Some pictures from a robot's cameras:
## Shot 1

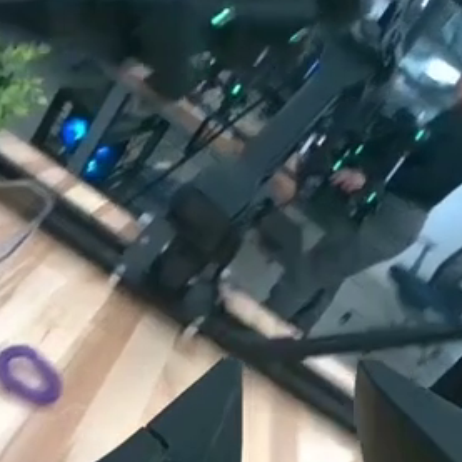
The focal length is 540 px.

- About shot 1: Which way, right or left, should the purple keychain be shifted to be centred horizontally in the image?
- right
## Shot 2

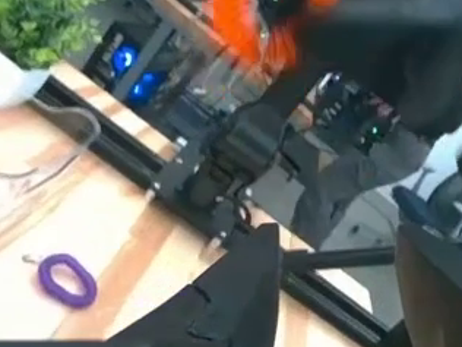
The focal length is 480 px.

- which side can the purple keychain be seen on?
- left
